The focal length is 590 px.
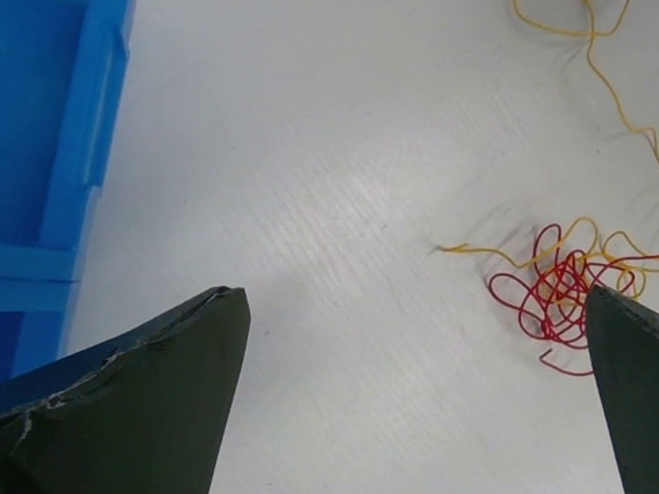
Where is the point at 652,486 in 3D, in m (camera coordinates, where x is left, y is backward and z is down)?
(-0.059, -0.101, 0.044)

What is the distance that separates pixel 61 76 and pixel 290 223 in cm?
13.2

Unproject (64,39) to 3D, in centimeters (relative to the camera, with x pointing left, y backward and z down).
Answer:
(12.8, -30.4, -10.1)

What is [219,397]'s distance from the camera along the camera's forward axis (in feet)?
0.44

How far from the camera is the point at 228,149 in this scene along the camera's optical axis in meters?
0.33

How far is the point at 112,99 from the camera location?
27.4cm

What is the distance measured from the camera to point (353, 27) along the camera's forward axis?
0.34 m

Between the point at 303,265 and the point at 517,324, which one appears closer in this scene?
the point at 303,265

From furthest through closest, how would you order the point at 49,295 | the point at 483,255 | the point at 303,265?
1. the point at 483,255
2. the point at 303,265
3. the point at 49,295

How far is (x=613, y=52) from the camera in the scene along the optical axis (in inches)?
15.08

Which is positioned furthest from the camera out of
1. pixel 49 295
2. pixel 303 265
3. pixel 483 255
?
pixel 483 255

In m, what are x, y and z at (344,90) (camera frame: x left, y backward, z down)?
(-0.009, -0.339, -0.091)

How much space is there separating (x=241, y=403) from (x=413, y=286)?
0.12m

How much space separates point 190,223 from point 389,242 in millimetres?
110

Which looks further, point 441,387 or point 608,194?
point 608,194

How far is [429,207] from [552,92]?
0.394ft

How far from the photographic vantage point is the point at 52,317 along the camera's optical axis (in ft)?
0.84

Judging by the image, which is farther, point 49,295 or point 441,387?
point 441,387

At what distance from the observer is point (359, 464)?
1.108 ft

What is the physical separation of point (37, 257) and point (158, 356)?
0.524 feet

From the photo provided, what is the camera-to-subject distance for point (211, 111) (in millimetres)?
323

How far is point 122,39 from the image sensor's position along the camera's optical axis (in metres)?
0.27

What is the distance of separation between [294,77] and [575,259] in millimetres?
213
